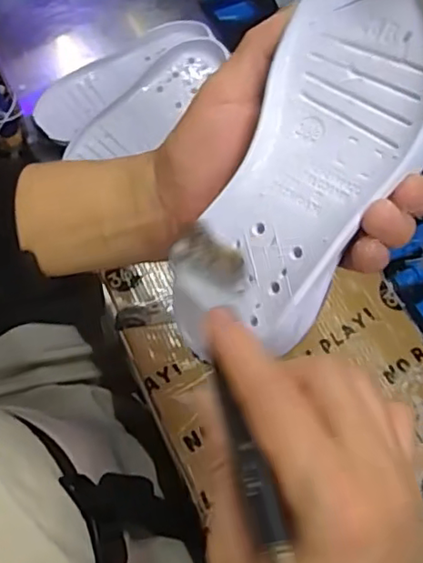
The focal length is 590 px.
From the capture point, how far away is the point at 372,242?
254 mm

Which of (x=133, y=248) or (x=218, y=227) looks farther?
(x=133, y=248)

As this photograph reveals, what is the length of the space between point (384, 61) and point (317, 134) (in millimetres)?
43

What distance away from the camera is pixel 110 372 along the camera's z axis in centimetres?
57.6

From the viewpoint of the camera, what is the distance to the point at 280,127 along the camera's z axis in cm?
27.9

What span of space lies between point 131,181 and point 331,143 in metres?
0.108

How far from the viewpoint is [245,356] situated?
23.0 centimetres

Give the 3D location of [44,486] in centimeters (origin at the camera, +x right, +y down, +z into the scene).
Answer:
(-9.7, 11.8, 34.7)

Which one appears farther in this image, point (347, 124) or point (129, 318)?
point (129, 318)

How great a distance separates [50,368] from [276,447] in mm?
395

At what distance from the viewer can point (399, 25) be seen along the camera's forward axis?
24.8 cm

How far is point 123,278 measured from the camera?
20.16 inches

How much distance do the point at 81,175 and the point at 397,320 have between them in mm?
307

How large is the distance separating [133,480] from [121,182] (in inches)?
8.42

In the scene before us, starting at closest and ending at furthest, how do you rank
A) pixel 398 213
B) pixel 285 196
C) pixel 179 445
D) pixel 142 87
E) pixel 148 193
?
pixel 398 213, pixel 285 196, pixel 148 193, pixel 179 445, pixel 142 87

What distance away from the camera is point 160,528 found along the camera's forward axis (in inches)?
17.77

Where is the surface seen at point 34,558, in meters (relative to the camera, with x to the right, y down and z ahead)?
(-0.084, 0.130, 0.285)

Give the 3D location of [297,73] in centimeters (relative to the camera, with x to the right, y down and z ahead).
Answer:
(4.1, -9.9, 27.5)

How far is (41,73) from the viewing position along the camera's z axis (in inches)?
23.29

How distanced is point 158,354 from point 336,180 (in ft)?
0.873

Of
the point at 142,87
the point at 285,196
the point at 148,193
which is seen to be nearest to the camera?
the point at 285,196

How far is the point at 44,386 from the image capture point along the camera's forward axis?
54.1 cm

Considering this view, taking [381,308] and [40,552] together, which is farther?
[381,308]
